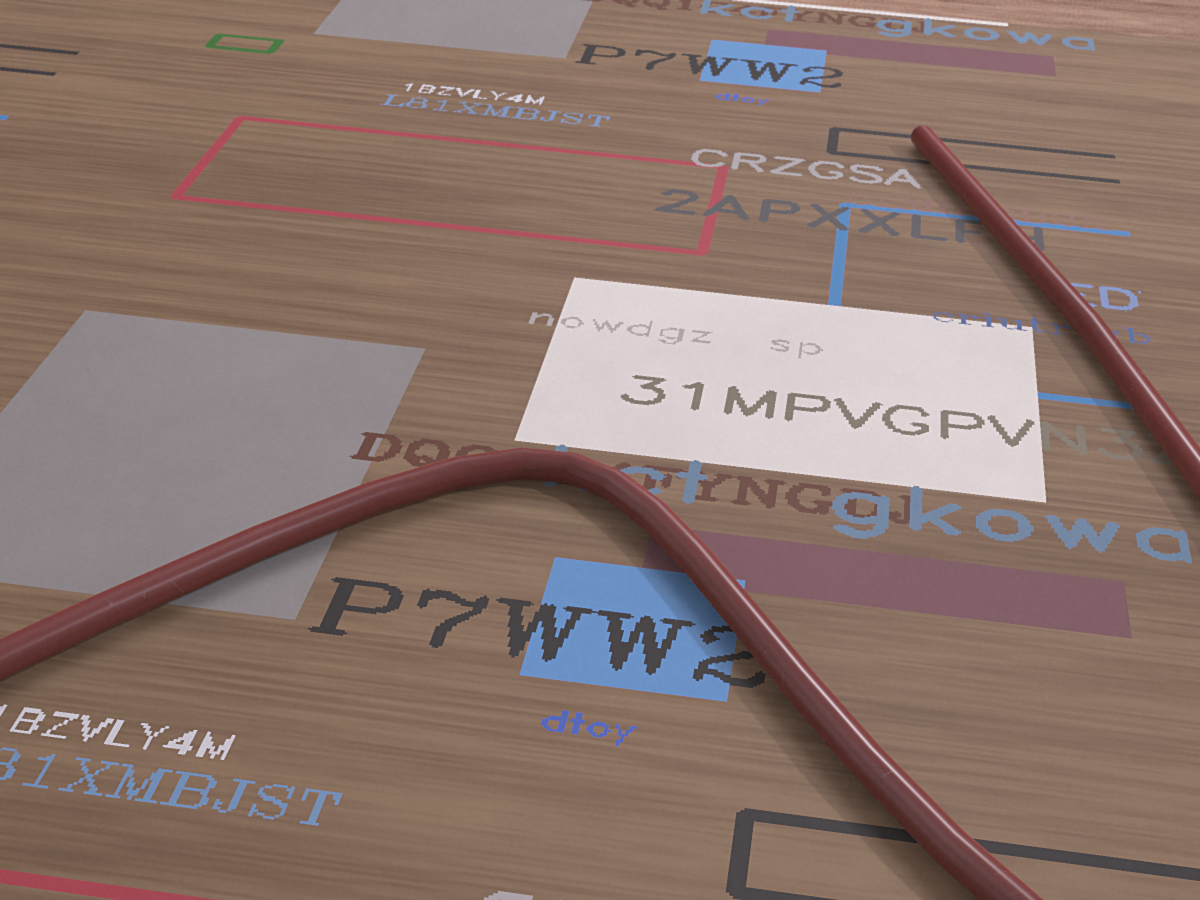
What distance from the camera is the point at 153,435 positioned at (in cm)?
43.3

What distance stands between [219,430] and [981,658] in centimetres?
16.7

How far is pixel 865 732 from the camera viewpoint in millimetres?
348

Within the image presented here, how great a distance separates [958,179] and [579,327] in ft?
0.45

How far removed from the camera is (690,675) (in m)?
0.37

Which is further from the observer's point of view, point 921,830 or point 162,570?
point 162,570

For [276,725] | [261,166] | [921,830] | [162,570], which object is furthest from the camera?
[261,166]

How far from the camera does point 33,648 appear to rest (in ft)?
1.18

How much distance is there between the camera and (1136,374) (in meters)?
0.47

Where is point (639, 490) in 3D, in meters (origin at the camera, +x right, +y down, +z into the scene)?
(0.008, 0.008, 0.411)

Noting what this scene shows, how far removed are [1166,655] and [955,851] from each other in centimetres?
8.1

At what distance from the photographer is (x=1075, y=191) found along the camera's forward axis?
1.881ft

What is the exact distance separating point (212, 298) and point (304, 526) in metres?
0.11

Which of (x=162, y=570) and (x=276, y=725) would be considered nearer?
(x=276, y=725)

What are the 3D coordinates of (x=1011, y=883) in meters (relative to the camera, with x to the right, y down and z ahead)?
(0.063, 0.067, 0.316)

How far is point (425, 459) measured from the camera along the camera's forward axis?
43.0cm

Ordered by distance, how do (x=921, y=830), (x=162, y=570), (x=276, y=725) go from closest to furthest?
1. (x=921, y=830)
2. (x=276, y=725)
3. (x=162, y=570)

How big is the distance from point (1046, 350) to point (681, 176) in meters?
0.13

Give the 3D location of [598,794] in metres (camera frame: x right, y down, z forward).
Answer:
(0.000, 0.057, 0.340)

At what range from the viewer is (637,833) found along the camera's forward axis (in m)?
0.33

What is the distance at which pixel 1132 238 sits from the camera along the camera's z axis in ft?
1.80

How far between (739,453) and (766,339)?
55 mm
